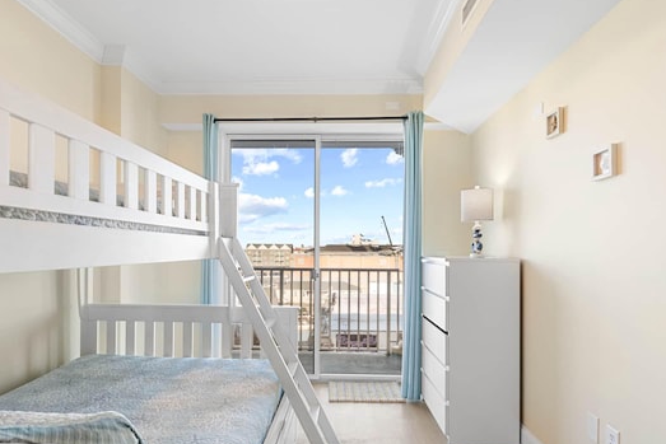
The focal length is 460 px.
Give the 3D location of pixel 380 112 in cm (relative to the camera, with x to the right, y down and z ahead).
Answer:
(38, -90, 381)

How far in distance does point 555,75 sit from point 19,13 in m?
2.88

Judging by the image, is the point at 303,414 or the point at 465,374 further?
the point at 465,374

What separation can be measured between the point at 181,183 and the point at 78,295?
1.41 m

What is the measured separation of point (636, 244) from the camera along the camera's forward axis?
5.70 feet

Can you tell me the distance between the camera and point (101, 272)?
3195 millimetres

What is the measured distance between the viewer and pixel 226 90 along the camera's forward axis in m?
3.85

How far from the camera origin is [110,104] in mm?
3245

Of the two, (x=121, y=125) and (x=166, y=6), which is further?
(x=121, y=125)

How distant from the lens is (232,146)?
4226 mm

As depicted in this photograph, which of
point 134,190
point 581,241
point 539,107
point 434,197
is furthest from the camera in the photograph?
point 434,197

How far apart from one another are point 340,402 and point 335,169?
2005mm

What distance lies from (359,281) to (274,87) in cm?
193

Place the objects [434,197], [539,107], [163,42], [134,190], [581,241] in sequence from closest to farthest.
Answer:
[134,190] → [581,241] → [539,107] → [163,42] → [434,197]

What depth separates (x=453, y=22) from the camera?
2591mm

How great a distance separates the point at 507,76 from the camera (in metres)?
2.69

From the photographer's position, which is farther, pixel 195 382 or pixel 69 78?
pixel 69 78

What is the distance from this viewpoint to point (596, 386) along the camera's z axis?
6.51ft

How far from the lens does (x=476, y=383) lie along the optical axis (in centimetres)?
272

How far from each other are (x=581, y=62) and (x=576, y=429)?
172 cm

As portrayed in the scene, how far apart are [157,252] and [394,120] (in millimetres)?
2513

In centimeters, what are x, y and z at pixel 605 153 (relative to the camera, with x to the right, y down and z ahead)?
(114, -29, 195)

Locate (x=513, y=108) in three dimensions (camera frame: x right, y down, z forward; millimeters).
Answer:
(1156, -722, 2982)
